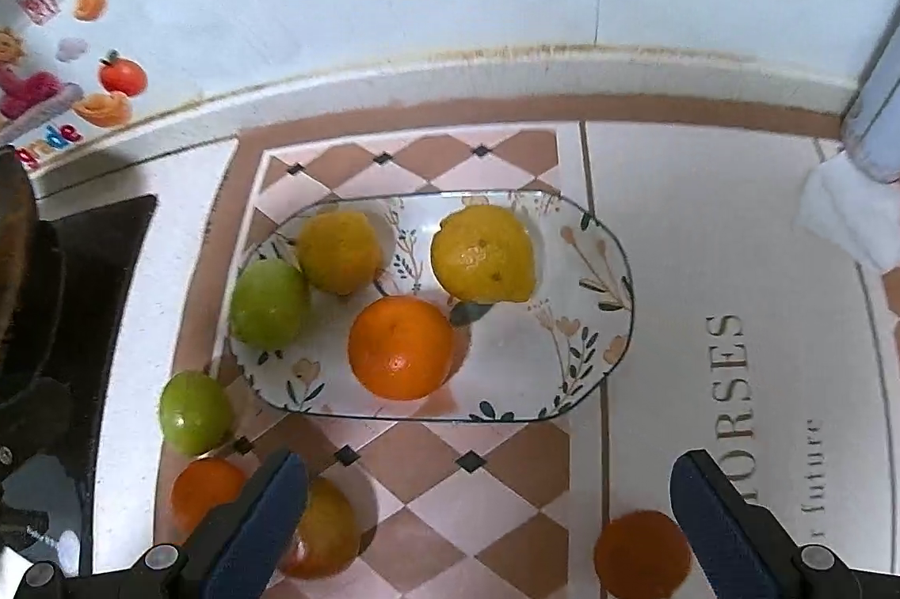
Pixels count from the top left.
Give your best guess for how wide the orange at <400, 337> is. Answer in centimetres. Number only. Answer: 6.2
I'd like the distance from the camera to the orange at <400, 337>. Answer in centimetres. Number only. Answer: 27.2
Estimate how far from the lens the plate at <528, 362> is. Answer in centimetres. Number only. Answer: 31.1
